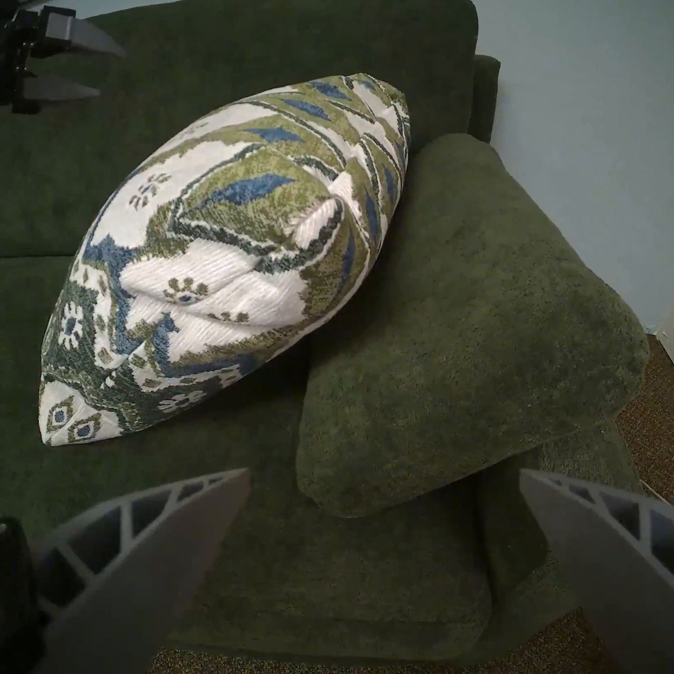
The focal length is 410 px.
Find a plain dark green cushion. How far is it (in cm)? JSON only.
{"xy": [479, 345], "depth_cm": 26.5}
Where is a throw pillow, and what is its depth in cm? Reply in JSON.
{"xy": [249, 227], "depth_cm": 22.1}
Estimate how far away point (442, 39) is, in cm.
57.2
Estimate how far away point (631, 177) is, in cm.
105.0
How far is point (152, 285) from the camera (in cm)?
25.2
